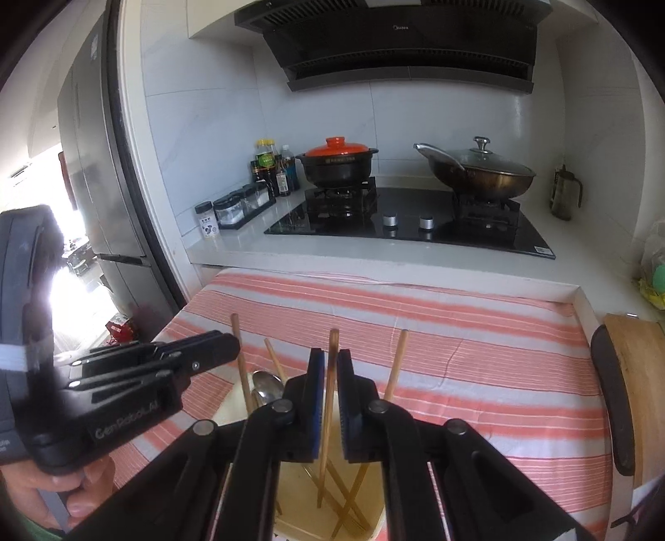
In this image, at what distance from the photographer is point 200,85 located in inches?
22.47

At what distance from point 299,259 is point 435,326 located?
317mm

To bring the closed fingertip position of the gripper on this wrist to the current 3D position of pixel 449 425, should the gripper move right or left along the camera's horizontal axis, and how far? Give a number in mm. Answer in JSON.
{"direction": "right", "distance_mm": 37}

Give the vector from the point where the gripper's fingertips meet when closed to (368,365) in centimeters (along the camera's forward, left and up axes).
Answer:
(23.3, -5.8, -7.8)

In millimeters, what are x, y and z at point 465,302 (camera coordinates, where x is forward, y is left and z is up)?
(431, -258, -28)

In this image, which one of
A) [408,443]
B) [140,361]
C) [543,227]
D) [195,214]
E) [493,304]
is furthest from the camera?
[195,214]

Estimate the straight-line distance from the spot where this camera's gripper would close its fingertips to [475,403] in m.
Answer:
0.271

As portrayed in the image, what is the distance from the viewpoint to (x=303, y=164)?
70.2 centimetres

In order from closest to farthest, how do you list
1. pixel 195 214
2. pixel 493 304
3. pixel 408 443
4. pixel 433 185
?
pixel 408 443
pixel 493 304
pixel 195 214
pixel 433 185

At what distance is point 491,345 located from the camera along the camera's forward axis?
1.133ft

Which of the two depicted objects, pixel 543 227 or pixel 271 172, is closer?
pixel 543 227

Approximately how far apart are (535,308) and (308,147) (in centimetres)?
98.3

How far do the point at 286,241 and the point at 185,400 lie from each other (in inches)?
16.86

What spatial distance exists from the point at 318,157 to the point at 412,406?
632 mm

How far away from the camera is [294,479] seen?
0.235 metres

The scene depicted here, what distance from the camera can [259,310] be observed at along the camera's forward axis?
49.6 cm

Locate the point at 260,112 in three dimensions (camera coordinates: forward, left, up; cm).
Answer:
(89.3, 29.6, 76.1)

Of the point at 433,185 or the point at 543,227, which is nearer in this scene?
the point at 543,227

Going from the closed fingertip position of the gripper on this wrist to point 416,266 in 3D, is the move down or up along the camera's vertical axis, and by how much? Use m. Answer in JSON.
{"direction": "up", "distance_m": 0.078}

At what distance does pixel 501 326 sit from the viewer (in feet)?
1.213

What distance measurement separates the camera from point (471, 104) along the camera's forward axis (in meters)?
0.627

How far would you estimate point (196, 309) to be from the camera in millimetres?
528

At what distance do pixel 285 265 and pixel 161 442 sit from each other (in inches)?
17.60

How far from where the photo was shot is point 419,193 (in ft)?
2.655

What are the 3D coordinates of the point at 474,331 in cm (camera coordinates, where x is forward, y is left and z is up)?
(37.7, -24.7, -7.4)

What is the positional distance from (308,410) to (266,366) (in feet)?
1.071

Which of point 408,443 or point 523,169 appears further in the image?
point 523,169
